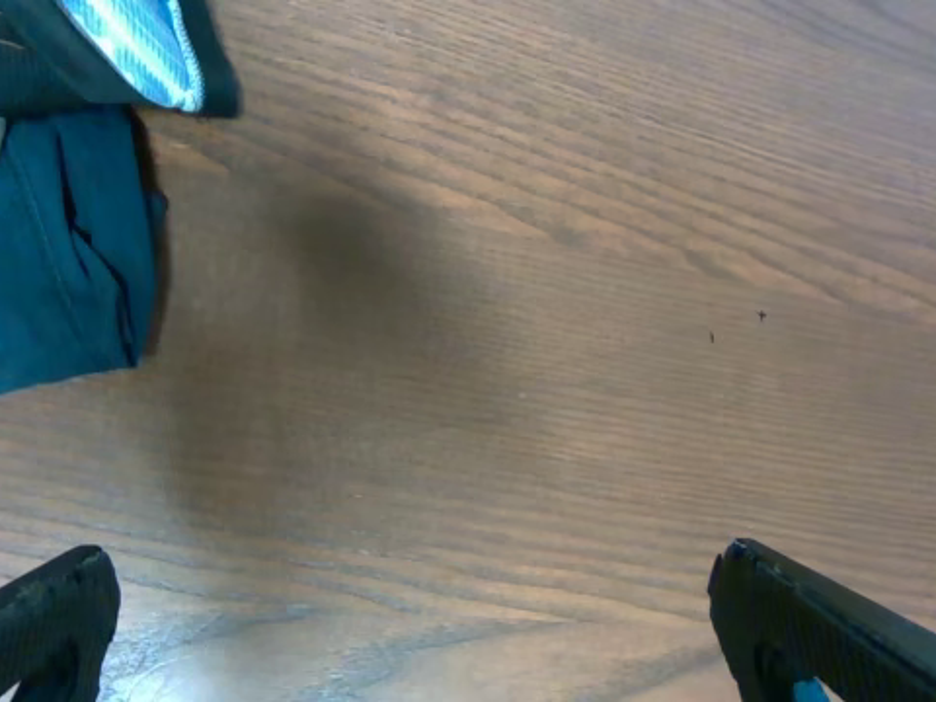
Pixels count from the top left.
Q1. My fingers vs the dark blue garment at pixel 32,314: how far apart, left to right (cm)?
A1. left: 13.2 centimetres

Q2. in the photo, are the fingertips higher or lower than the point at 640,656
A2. higher

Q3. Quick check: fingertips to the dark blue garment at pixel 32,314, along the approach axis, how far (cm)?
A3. roughly 12.9 centimetres

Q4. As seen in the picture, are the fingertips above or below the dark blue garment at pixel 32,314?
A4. below

